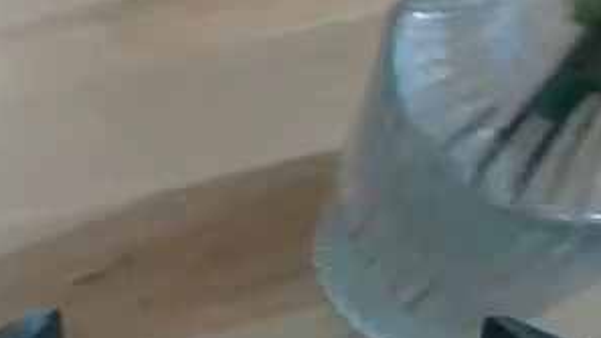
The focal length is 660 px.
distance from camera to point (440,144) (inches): 4.0
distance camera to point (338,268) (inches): 6.7
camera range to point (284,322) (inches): 7.2
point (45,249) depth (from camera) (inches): 7.1
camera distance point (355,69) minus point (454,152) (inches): 4.9
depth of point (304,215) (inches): 7.8
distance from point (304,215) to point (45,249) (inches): 3.0
